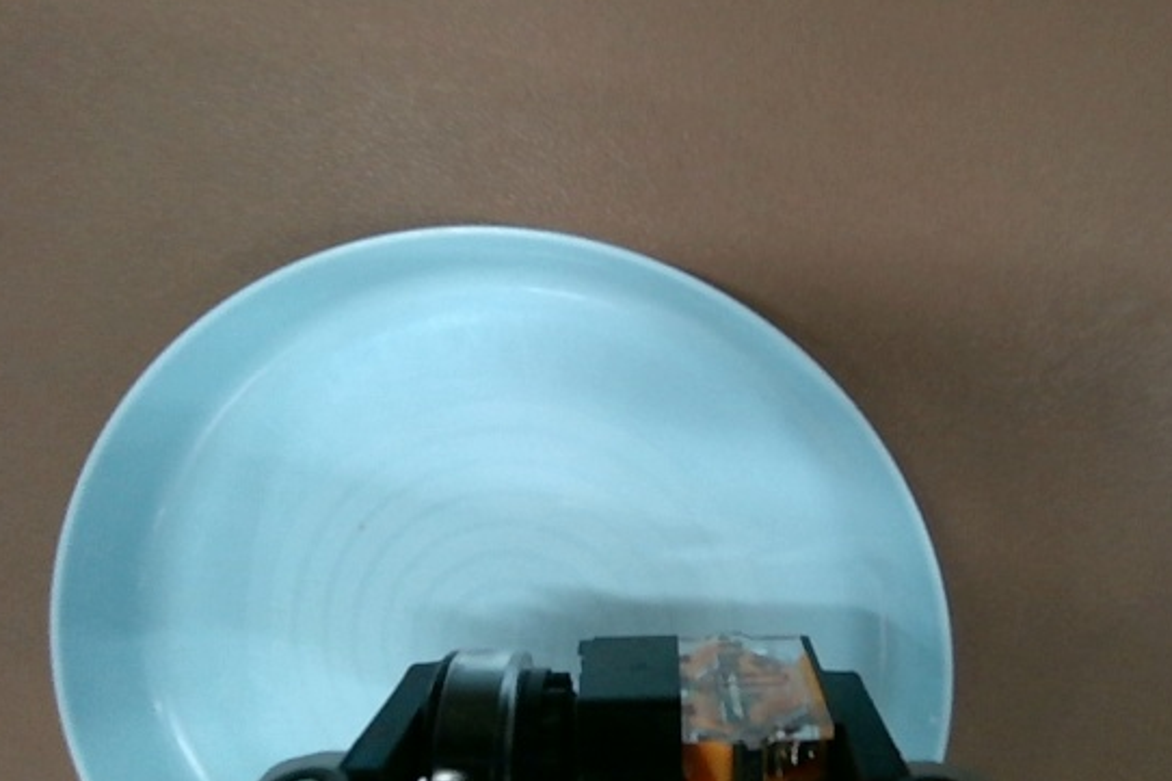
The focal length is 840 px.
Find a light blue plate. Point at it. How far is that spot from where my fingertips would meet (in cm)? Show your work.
Where the fingertips would meet: pixel (635, 730), depth ≈ 16.4 cm
Light blue plate: pixel (444, 438), depth ≈ 17.5 cm
Ahead = object depth − fingertip depth = 17.5 − 16.4 = 1.1 cm
Right of the fingertips ≈ -4.1 cm
Down from the fingertips ≈ -5.7 cm
Total distance = √(ahead² + right² + down²) = √(1.1² + (-4.1)² + (-5.7)²) = 7.1 cm
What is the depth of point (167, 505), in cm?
17.5
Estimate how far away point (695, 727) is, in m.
0.128
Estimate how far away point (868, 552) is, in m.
0.170
